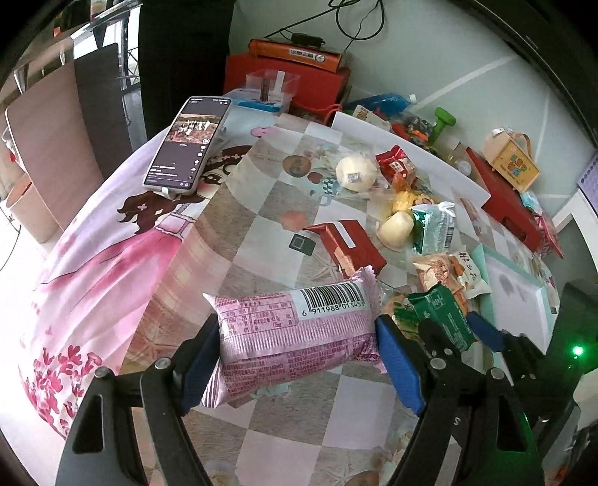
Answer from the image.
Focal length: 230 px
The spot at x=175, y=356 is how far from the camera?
~7.2 cm
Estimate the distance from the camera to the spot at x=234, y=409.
~14.6 cm
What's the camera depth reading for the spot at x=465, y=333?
~17.0 cm
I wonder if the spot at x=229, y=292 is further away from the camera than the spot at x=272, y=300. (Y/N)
Y
